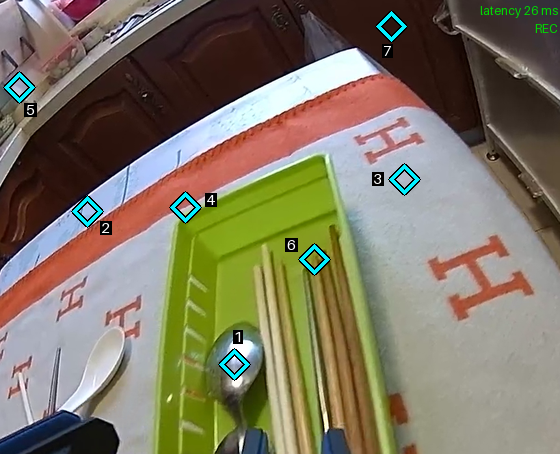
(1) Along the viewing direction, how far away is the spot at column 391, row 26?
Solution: 930 mm
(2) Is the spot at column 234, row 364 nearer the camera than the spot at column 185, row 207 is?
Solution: Yep
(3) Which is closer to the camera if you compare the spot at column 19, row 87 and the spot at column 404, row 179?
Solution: The spot at column 404, row 179
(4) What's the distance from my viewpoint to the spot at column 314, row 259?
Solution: 265 mm
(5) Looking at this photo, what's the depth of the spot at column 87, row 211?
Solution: 540 mm
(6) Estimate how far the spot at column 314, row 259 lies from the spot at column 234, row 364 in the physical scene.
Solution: 83 mm
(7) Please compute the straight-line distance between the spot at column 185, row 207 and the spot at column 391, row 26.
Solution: 807 mm
